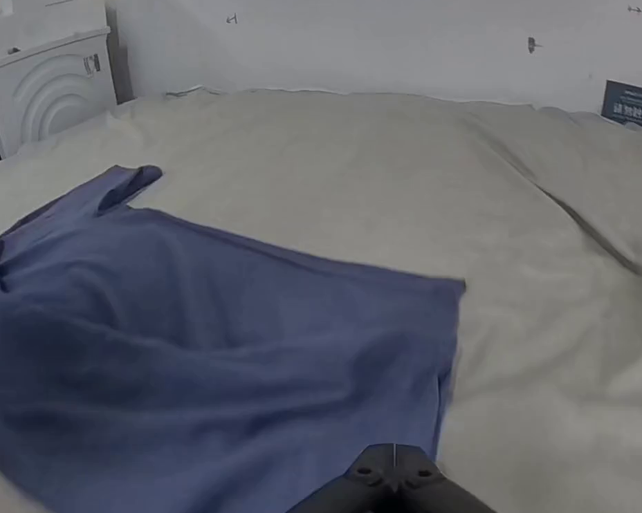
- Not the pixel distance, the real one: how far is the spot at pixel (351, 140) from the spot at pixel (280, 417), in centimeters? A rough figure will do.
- 50 centimeters
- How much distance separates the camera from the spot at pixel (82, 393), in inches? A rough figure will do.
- 10 inches
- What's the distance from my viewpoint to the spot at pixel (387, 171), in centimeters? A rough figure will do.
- 50 centimeters
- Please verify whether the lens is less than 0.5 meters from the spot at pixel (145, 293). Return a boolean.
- true
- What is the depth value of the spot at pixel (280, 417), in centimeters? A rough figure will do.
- 22 centimeters
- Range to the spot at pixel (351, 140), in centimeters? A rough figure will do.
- 62 centimeters
